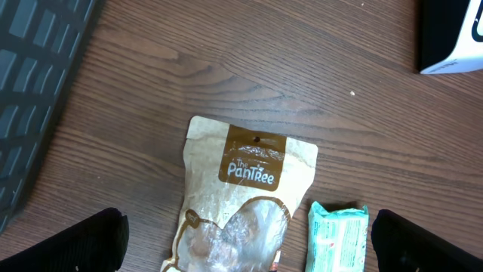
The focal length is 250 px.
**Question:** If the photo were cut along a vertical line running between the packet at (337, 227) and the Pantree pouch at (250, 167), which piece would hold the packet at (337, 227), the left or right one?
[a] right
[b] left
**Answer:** [a] right

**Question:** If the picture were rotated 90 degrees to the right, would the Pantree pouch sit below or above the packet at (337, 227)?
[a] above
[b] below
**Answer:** [a] above

